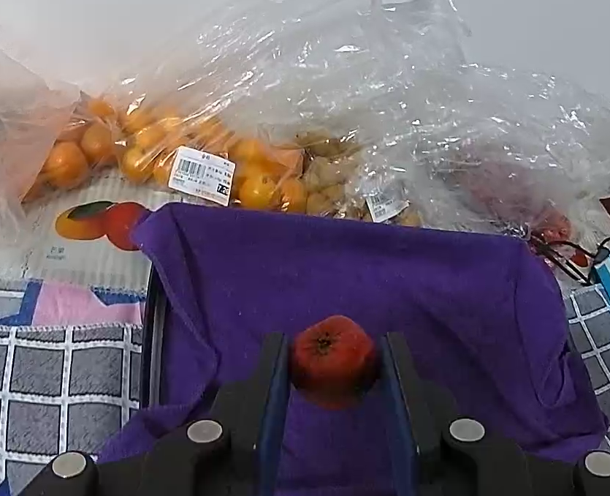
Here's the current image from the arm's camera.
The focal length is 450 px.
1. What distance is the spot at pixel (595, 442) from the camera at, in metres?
0.263 metres
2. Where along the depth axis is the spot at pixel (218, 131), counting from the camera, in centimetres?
35.9 centimetres
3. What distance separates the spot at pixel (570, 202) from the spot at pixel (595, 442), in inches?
11.7 inches
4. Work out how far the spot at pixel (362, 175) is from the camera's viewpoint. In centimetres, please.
37.4 centimetres
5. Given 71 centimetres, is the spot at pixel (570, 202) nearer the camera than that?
yep
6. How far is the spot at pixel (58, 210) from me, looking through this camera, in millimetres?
326 millimetres
